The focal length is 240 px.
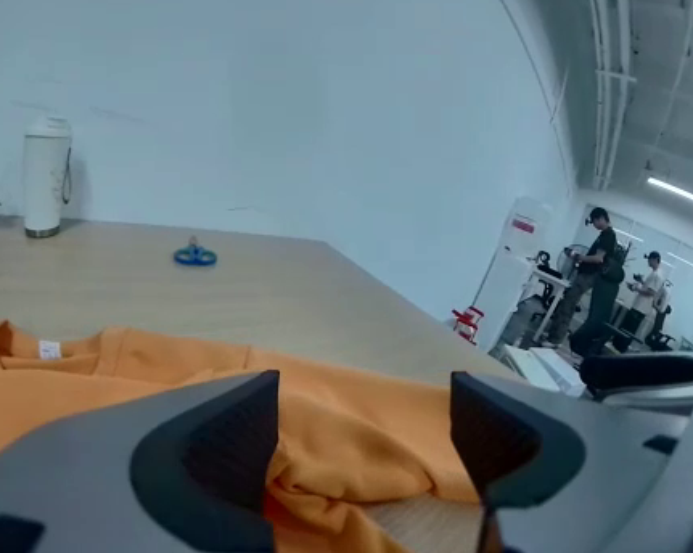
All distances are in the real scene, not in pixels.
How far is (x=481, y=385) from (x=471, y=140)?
1229mm

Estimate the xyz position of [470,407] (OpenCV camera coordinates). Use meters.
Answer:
(0.042, 0.046, 0.073)

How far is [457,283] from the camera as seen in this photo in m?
1.50

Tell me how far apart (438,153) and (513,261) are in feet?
4.05

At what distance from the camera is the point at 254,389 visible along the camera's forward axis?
0.247 feet

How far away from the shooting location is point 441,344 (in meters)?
0.36

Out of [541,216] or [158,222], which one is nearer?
[158,222]

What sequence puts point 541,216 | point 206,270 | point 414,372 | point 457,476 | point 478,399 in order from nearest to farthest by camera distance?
point 478,399 → point 457,476 → point 414,372 → point 206,270 → point 541,216

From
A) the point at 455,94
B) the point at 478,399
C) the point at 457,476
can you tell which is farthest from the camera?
the point at 455,94

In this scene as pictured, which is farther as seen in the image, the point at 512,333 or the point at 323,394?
the point at 512,333

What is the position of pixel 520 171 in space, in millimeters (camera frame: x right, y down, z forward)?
(1258, -759, 1418)

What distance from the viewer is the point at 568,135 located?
1900 millimetres

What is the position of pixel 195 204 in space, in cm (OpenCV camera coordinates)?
(-34.5, -15.7, 49.5)

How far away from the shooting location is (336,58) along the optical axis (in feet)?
1.62

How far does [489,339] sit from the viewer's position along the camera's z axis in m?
1.76

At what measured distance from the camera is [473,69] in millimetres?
750

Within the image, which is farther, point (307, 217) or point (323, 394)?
point (307, 217)

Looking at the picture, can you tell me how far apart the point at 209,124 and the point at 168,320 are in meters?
0.43

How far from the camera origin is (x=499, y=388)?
0.229 feet

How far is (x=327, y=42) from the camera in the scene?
45.8 centimetres

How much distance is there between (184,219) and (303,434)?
0.53m

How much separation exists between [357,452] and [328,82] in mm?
724

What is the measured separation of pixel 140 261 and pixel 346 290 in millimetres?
356
